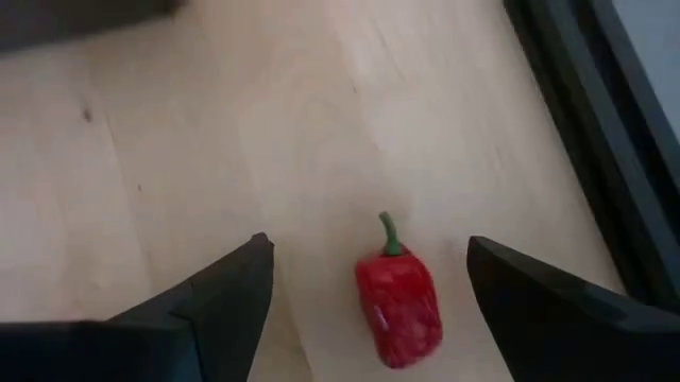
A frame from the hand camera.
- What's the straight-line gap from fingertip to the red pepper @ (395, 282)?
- About 12 millimeters
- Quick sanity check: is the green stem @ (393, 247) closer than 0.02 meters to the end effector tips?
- Yes
